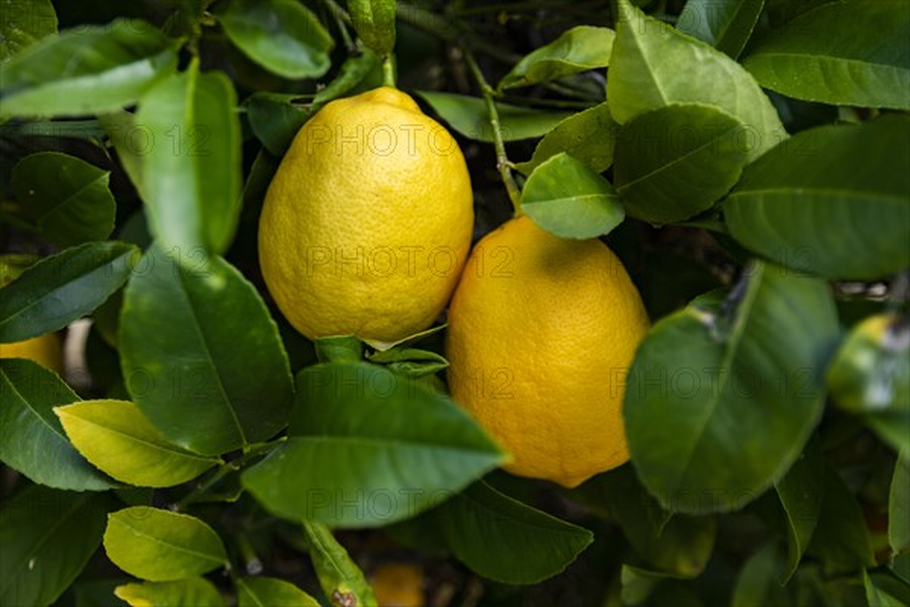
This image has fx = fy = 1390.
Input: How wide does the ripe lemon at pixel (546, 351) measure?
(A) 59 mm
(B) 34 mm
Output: (A)
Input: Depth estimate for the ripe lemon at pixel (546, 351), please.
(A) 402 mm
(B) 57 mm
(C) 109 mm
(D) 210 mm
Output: (A)
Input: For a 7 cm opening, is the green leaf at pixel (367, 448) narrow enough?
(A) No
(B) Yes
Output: (B)
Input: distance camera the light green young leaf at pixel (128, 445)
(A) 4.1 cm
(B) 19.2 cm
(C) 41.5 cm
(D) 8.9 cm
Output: (C)
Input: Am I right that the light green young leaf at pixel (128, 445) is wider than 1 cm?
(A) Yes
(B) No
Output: (A)
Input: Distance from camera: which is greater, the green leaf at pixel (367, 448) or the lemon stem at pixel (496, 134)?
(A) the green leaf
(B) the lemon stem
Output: (B)
